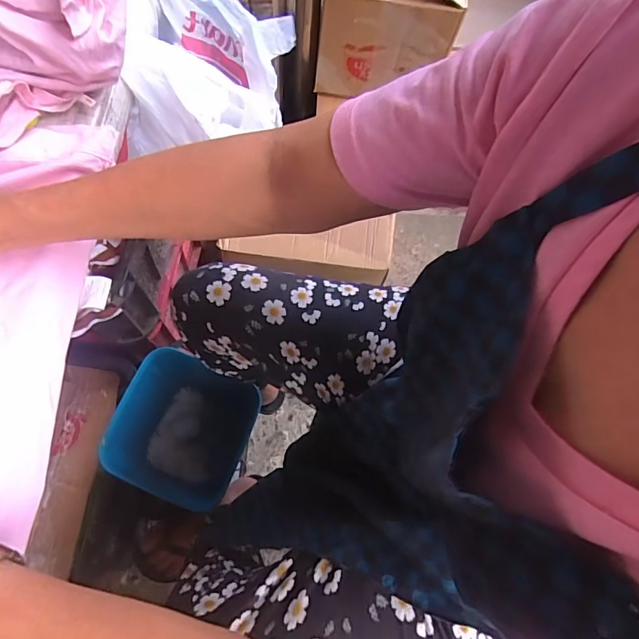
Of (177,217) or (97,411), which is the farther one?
(97,411)

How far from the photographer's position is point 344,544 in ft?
1.360

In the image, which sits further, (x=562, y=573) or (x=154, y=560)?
(x=154, y=560)

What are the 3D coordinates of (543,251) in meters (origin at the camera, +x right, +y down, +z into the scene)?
(0.095, -0.031, 0.201)

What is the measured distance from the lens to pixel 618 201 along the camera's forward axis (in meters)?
0.176

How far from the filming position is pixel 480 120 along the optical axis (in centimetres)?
20.5

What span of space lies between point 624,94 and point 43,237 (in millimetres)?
317

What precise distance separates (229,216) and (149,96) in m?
0.217

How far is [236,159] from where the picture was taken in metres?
0.276

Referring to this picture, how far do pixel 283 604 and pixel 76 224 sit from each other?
33.3cm

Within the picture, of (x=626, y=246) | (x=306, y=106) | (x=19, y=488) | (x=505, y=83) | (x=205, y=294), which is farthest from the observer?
(x=306, y=106)

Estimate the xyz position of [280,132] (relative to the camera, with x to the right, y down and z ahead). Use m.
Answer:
(-0.028, -0.125, 0.280)

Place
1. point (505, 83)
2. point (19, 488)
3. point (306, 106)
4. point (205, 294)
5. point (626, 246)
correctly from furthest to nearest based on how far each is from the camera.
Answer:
point (306, 106) → point (205, 294) → point (19, 488) → point (505, 83) → point (626, 246)

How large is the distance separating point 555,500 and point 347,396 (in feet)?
0.949

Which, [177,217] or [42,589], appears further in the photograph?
[177,217]

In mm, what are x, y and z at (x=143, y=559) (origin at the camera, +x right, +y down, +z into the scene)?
(-292, 387, 715)

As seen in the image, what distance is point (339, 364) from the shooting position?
441mm

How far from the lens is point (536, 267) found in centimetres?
20.3

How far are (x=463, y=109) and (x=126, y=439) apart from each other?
2.026 feet

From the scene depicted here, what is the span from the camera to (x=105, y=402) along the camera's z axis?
28.89 inches

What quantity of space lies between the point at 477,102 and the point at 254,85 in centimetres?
42.0

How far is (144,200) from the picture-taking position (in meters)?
0.276

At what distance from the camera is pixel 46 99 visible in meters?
0.336
